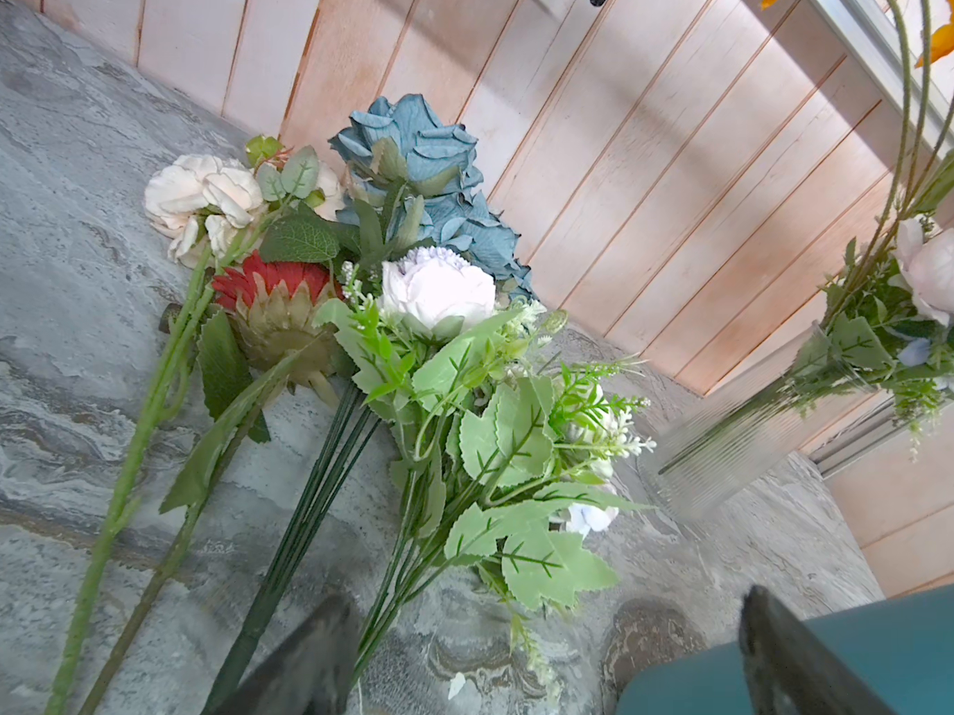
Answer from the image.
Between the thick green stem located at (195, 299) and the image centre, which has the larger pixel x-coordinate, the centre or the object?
the centre
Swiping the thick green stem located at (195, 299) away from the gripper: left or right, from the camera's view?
left
